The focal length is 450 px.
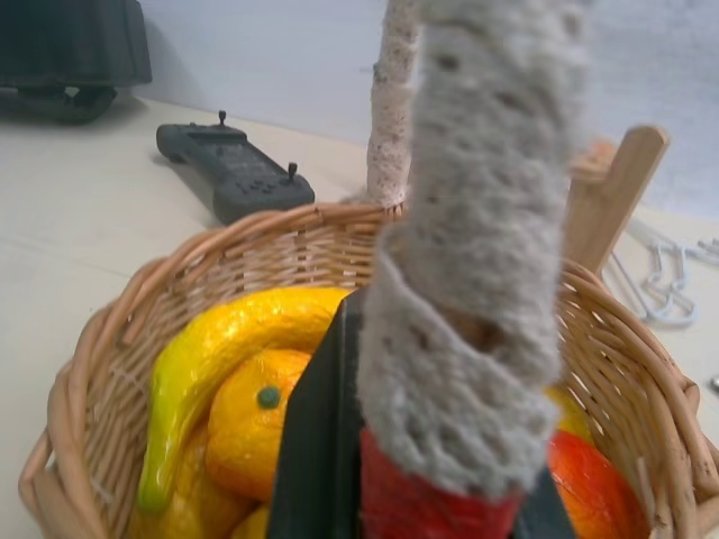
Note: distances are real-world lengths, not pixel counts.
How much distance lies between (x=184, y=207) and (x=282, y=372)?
318 millimetres

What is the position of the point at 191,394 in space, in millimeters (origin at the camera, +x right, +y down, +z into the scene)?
(-58, 46, 159)

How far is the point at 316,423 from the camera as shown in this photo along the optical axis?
63 mm

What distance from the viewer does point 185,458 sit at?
15.5 centimetres

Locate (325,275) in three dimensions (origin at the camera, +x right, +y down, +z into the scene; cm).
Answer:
(-1.4, 0.4, 23.2)

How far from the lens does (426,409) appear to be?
0.04 metres

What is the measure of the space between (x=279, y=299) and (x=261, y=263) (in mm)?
35

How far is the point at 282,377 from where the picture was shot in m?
0.16

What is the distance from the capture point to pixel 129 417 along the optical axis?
0.550 feet

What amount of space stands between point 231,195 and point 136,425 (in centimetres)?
24.2

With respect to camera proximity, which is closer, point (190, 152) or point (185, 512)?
point (185, 512)

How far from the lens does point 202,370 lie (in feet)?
0.54

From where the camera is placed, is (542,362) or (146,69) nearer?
(542,362)

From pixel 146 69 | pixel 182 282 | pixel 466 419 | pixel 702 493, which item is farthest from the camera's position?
pixel 146 69

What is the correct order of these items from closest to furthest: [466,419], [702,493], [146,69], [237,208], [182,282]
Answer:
[466,419] → [702,493] → [182,282] → [237,208] → [146,69]

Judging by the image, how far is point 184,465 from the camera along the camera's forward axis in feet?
0.50

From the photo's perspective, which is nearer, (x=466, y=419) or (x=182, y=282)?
(x=466, y=419)

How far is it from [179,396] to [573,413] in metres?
0.16

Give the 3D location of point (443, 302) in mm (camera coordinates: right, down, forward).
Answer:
(10, 4, 47)

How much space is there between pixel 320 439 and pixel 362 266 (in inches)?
7.01

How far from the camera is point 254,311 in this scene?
18.2 centimetres

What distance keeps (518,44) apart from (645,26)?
2.260 ft

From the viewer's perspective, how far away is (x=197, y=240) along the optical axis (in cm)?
19.7
